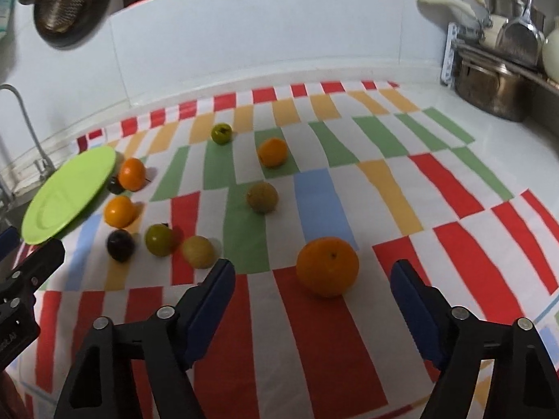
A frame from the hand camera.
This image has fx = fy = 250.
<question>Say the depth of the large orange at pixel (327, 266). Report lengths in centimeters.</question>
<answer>About 15.0cm</answer>
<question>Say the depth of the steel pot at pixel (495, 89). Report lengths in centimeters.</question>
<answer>About 37.4cm</answer>
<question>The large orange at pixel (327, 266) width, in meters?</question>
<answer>About 0.042m</answer>
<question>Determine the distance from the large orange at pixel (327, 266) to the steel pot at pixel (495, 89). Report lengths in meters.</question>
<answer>About 0.498m</answer>
